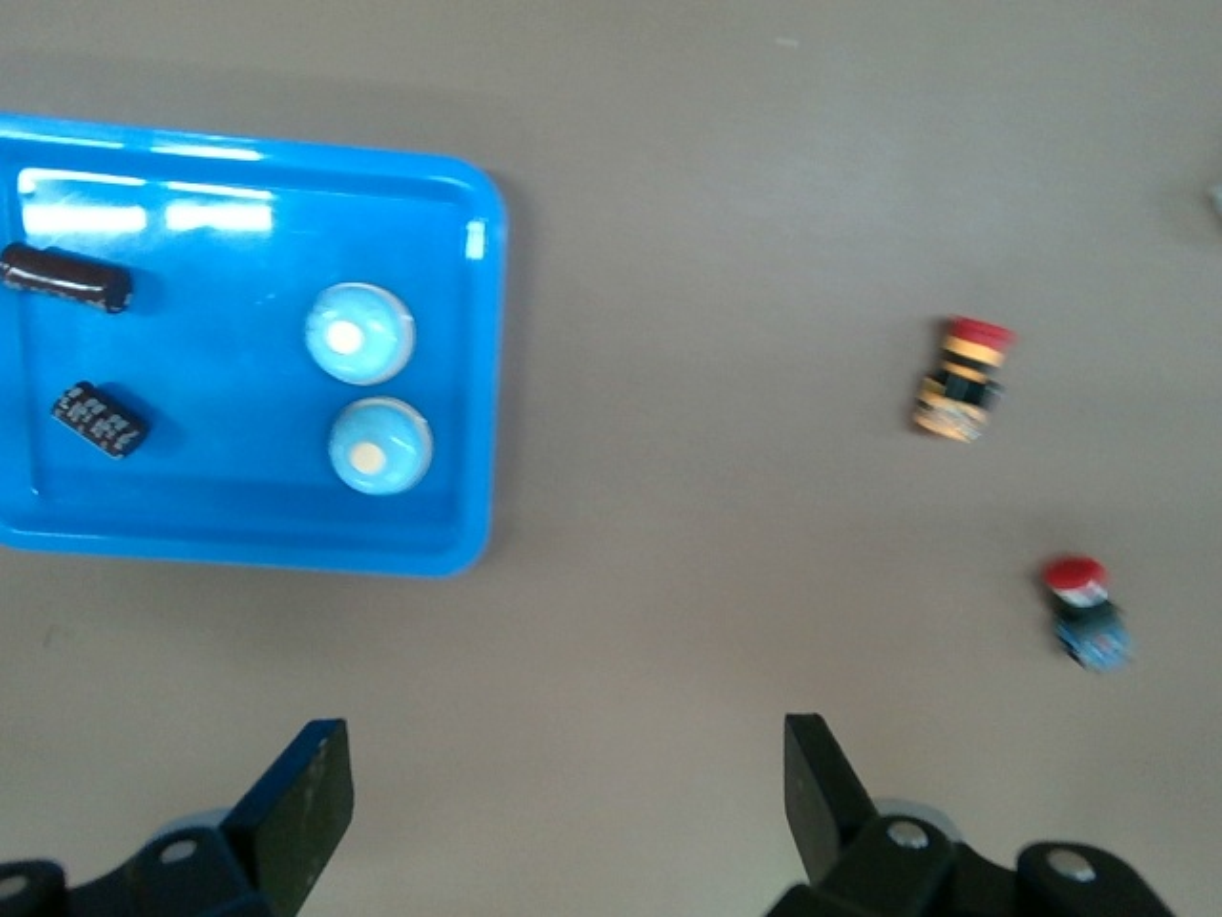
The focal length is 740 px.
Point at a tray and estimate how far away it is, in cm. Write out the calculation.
Position in the image: (231, 230)
Edge pixels: (230, 563), (257, 140)
Apparent size = sqrt((257 - 230)^2 + (563 - 140)^2) = 424 px
Actual size: about 26.4 cm
Distance from the camera = focal length * actual size / apparent size = 740 * 26.4 / 424 = 46.1 cm
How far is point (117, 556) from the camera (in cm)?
51.1
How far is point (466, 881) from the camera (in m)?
0.579
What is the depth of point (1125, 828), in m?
0.591
